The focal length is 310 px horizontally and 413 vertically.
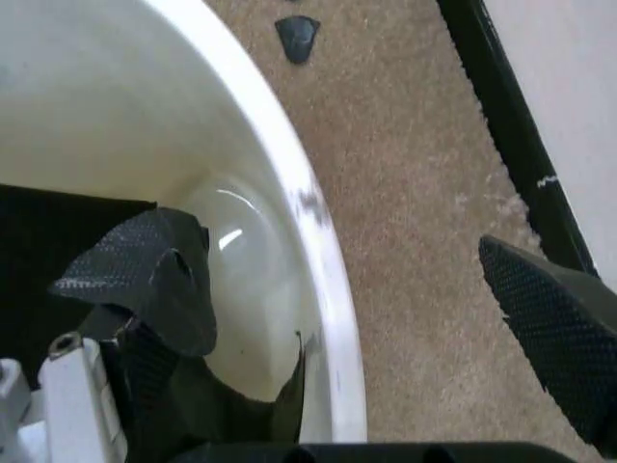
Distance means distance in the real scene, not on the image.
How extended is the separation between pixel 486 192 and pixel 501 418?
0.199 metres

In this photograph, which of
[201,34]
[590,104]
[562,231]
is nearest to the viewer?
[201,34]

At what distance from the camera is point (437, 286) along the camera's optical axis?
1.204 ft

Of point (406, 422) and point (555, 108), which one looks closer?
point (555, 108)

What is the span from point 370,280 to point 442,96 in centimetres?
18.2

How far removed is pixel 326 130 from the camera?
1.219ft

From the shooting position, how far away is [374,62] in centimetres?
37.0

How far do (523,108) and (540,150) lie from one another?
37 millimetres

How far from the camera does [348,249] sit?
37.0 centimetres

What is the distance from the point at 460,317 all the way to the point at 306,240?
13.13 inches

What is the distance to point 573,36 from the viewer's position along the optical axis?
9.69 inches

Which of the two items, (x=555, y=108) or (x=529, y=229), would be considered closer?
(x=555, y=108)

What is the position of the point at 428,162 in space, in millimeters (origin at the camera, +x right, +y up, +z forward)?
(145, 64, 368)

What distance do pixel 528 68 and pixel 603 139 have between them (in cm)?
7.9

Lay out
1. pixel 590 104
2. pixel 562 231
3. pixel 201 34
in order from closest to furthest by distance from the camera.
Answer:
pixel 201 34 < pixel 590 104 < pixel 562 231

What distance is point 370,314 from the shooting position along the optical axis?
369 millimetres

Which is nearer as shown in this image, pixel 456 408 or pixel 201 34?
pixel 201 34

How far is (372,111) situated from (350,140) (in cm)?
3.7

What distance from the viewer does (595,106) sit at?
0.252 m

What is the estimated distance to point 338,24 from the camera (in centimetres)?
37.1

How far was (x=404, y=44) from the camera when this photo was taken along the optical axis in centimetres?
36.8

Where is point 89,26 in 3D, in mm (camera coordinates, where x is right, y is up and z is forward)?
(-87, 63, 125)

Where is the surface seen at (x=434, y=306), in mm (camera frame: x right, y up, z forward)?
(151, -63, 367)
